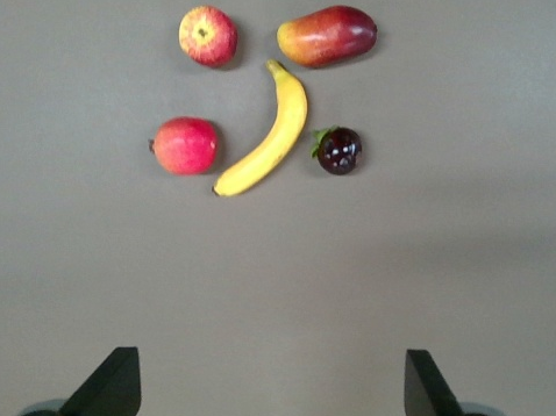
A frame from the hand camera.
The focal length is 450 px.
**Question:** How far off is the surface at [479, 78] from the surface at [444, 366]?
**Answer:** I'd say 40.7 centimetres.

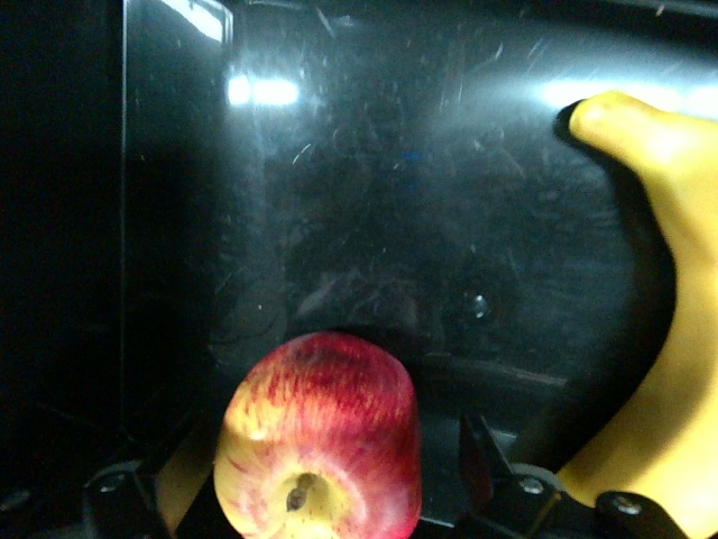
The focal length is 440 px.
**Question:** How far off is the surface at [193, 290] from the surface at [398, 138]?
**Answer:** I'd say 10.6 centimetres.

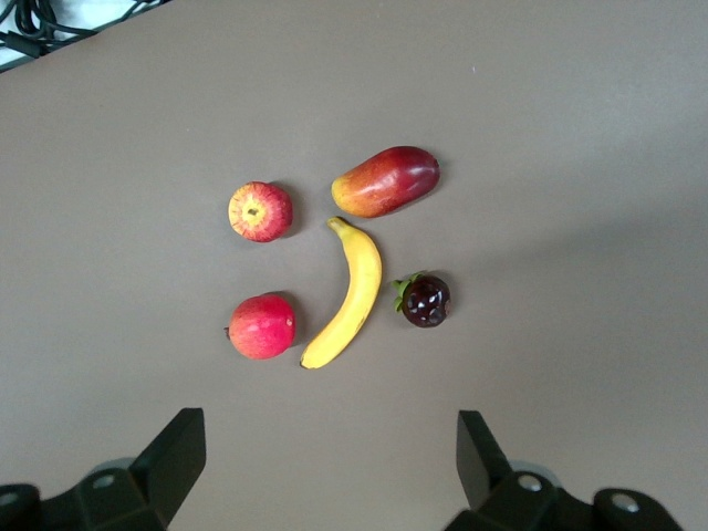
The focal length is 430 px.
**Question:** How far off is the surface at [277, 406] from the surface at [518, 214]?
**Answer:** I'd say 39.7 centimetres.

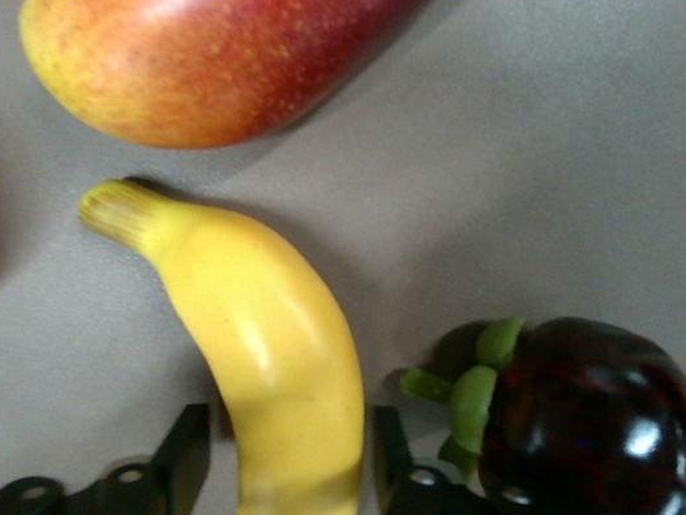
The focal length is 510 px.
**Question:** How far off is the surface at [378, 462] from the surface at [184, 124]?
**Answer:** I'd say 10.8 centimetres.

